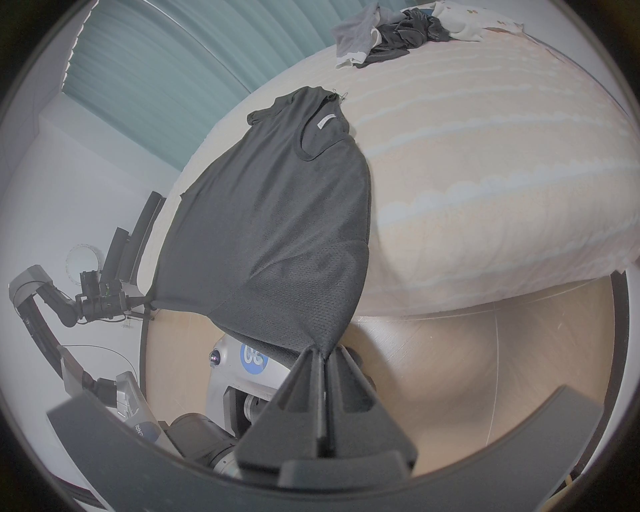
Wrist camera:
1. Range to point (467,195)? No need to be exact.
Around 0.10m.
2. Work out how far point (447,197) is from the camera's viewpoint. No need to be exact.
Around 0.11m.
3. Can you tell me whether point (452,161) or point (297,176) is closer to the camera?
Point (452,161).
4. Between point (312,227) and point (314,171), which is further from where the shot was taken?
Point (314,171).
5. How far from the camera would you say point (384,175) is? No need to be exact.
Around 0.14m.
